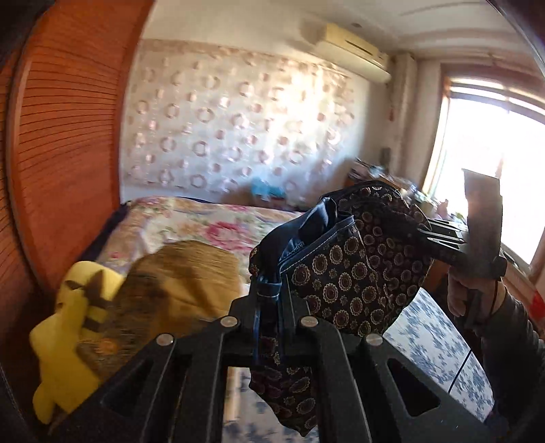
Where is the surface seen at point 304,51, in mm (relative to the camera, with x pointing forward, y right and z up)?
(1453, 321, 1652)

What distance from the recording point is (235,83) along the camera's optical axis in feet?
4.932

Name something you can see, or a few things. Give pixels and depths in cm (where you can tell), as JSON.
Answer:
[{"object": "tan pillow", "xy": [183, 276], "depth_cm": 27.5}, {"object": "yellow plush toy", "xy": [67, 327]}, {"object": "blue-flowered quilt", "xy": [436, 344]}, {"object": "window", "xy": [494, 170]}]

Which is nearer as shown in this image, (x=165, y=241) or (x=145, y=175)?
(x=165, y=241)

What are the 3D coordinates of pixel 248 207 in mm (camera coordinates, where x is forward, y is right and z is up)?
(1368, -145, 122)

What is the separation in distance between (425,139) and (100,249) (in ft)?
8.304

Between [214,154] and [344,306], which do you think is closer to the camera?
[344,306]

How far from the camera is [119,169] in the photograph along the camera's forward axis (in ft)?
2.860

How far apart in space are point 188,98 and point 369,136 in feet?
6.254

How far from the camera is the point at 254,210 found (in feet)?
4.440

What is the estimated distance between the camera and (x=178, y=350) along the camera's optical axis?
6.3cm

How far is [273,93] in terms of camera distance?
5.316ft

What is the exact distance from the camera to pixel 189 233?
38.39 inches

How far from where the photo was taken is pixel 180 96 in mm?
1435

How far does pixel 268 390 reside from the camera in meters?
0.110

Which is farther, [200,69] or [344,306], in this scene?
[200,69]

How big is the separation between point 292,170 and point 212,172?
77.3 centimetres

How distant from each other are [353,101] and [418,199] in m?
1.182
